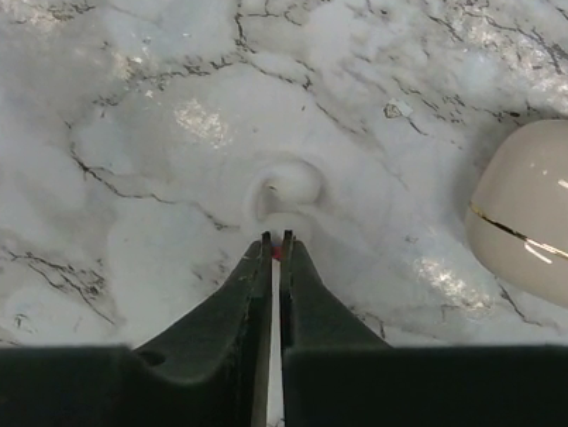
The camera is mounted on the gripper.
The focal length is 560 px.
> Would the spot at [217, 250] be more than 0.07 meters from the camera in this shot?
yes
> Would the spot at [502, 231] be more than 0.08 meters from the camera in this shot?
yes
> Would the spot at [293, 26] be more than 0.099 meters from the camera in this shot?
yes
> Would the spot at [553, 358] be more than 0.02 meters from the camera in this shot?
yes
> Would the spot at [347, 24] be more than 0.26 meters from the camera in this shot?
no
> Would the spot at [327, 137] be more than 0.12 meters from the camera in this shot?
yes
